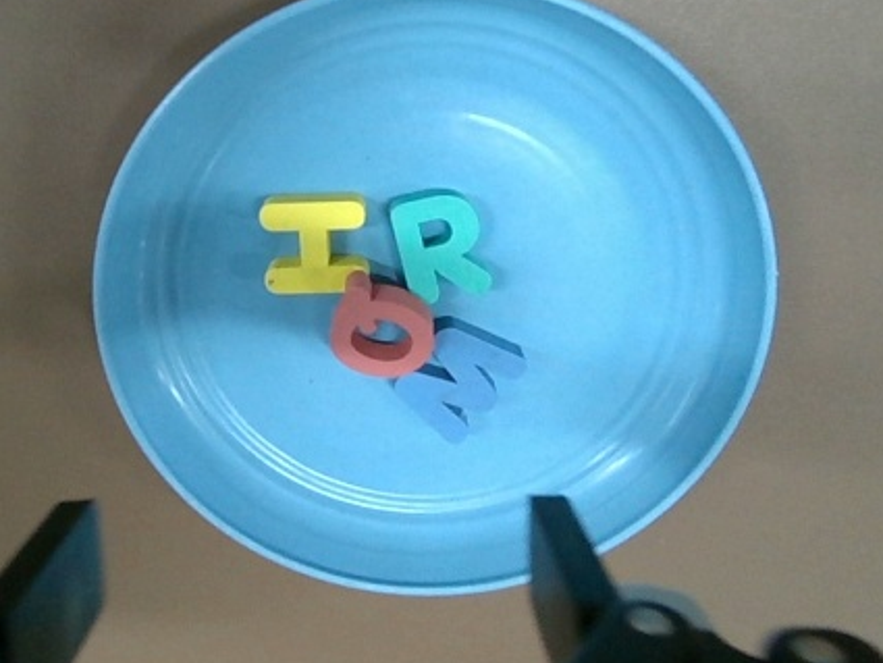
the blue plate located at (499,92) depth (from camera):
23.2 cm
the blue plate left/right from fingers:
4.9 cm right
